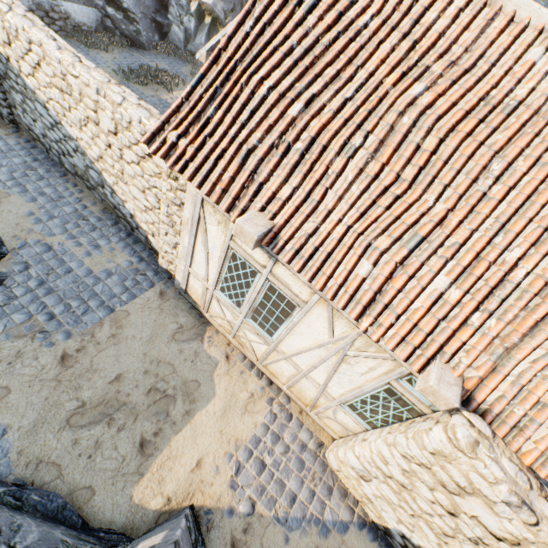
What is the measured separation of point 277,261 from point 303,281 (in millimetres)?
467

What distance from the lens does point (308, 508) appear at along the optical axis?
4.62 meters

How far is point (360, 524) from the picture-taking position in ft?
15.5

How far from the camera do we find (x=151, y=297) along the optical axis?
19.2 ft

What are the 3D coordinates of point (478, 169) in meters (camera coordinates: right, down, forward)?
(2.46, -1.26, 3.31)

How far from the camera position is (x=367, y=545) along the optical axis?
4598mm

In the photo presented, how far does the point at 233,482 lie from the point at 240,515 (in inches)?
16.9

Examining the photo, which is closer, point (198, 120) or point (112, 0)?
point (198, 120)

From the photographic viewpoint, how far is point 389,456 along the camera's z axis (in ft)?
12.6

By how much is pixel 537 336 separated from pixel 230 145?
14.7 ft

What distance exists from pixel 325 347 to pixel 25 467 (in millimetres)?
4526

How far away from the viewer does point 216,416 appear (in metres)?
4.95

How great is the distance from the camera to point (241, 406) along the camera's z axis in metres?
5.20

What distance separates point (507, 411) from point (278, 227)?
11.3 feet

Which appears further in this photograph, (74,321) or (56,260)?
(56,260)

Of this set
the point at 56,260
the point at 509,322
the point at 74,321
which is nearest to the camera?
the point at 509,322

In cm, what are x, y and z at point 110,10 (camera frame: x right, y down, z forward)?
(-698, -1127, 1173)

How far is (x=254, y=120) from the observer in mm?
3848

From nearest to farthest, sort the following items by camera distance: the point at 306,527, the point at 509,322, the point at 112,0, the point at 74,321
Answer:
the point at 509,322, the point at 306,527, the point at 74,321, the point at 112,0

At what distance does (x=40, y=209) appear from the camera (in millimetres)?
6207

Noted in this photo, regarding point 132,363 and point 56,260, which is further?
point 56,260

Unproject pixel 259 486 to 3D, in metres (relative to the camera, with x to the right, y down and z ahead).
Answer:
(-0.24, 3.54, 4.56)

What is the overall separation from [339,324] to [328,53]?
3.71 meters
